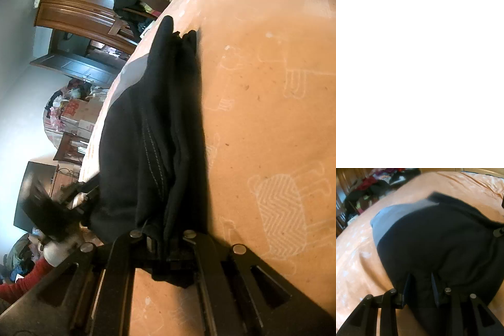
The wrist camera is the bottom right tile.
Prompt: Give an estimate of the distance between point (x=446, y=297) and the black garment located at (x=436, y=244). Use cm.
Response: I'd say 7.1 centimeters.

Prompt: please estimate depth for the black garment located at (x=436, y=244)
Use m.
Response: 0.115 meters.

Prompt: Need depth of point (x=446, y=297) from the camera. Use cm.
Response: Estimated at 6.5 centimeters.

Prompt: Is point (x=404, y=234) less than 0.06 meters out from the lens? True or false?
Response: false

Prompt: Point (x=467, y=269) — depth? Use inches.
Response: I'd say 3.6 inches.

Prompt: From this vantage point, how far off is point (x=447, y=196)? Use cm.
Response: 20.1 centimeters or so.

